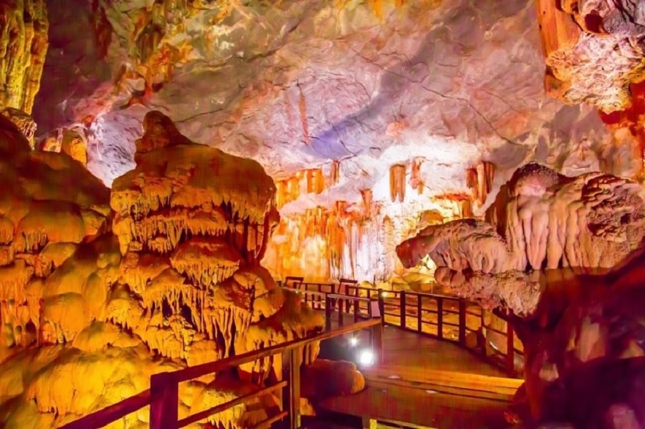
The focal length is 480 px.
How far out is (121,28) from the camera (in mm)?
10344

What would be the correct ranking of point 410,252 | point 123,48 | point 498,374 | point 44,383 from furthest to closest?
point 123,48
point 498,374
point 44,383
point 410,252

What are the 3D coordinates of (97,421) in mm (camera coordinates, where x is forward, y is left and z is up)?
(2514, 1186, -1088)

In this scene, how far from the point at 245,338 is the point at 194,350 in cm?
59

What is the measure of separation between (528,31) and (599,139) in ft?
10.9

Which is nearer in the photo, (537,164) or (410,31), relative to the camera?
(537,164)

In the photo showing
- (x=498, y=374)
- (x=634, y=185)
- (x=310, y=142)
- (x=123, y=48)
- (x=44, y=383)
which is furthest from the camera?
(x=310, y=142)

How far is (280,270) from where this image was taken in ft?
64.5

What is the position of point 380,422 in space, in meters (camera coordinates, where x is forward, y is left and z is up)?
(5.00, -0.61, -2.17)

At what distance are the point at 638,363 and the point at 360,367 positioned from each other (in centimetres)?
480

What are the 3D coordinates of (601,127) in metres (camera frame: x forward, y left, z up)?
(9.84, -5.75, 1.78)

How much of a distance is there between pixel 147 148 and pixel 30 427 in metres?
3.69

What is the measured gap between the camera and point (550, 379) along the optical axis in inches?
123

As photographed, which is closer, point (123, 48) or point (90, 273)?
point (90, 273)

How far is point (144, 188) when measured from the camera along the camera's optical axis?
19.1 ft

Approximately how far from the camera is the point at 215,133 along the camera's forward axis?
12375 mm

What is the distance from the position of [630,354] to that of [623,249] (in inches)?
33.3

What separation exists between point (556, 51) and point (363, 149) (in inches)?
327

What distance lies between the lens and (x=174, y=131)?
670 centimetres

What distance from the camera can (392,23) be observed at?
345 inches

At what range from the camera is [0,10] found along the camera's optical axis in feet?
29.4

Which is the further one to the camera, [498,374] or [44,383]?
[498,374]

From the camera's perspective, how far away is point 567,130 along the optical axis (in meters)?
10.5
